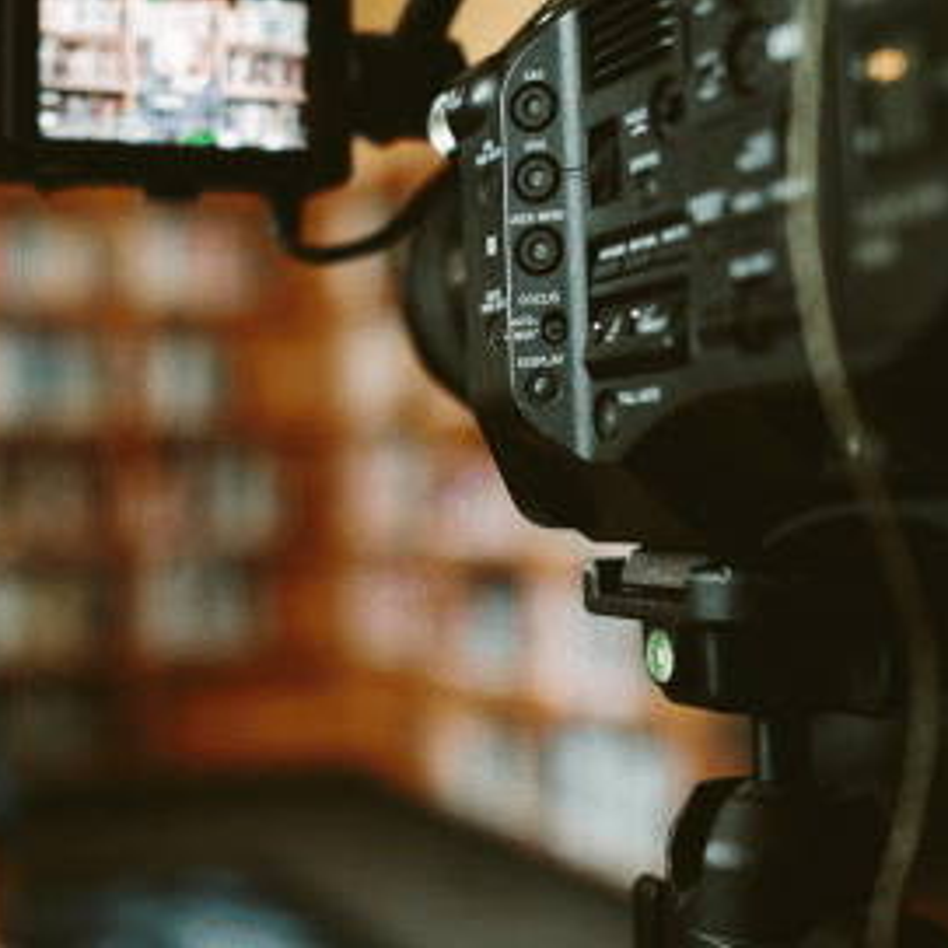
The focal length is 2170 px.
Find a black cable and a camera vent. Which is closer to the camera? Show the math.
Black cable: pixel (351, 246), depth ≈ 83.3 cm
Camera vent: pixel (627, 29), depth ≈ 66.0 cm
Comparison: 66.0 < 83.3
Answer: camera vent
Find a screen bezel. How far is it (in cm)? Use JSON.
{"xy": [138, 162], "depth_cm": 82.8}
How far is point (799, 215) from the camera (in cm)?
58.7
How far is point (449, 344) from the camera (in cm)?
79.7
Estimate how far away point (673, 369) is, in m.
0.64
